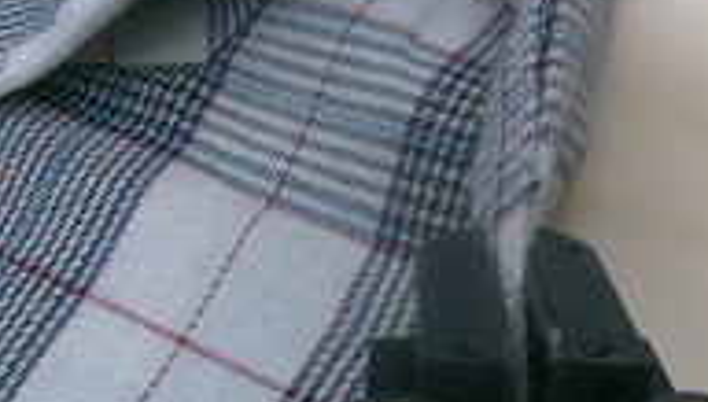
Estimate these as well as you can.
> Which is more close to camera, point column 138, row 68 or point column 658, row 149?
point column 658, row 149
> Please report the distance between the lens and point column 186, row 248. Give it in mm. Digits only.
122
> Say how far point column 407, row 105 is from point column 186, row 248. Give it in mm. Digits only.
40
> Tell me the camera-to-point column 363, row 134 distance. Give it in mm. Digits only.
127
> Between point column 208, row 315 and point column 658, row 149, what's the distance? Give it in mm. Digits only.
75
